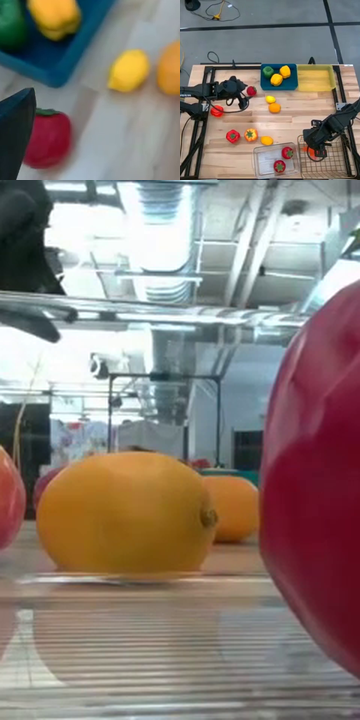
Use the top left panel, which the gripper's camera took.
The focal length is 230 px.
Of the red toy at pixel (46,137) and the yellow lemon at pixel (129,70), the more distant from the viewpoint is the yellow lemon.
The width of the yellow lemon at pixel (129,70) is 4.9 cm.
The distance of the red toy at pixel (46,137) from the yellow lemon at pixel (129,70) is about 12.9 cm.
